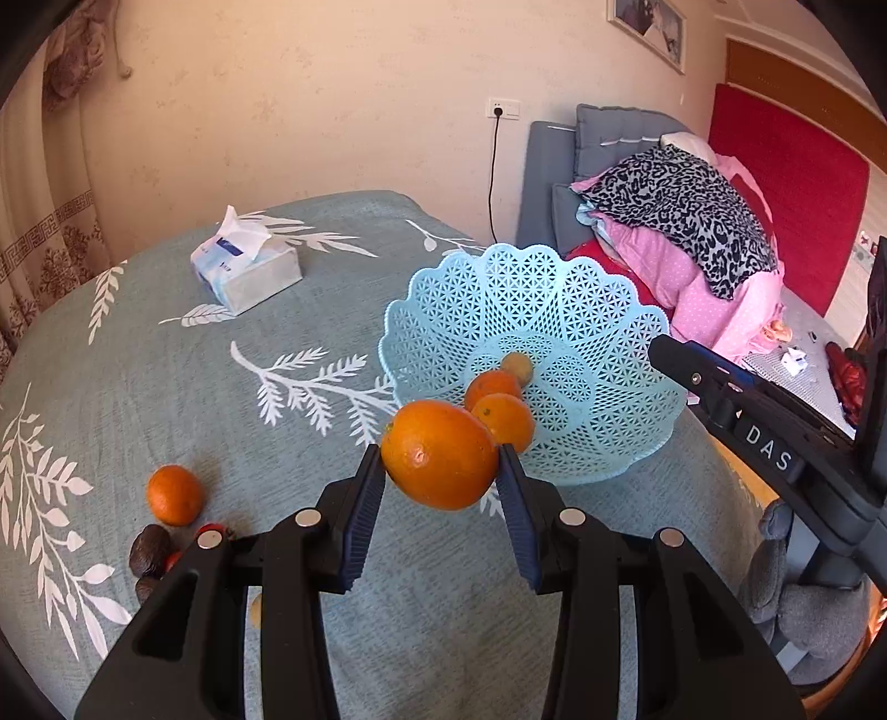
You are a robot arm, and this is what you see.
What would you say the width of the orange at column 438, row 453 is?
3.8 cm.

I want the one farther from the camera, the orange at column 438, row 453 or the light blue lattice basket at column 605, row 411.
The light blue lattice basket.

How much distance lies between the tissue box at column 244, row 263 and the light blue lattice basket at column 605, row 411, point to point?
34.6 cm.

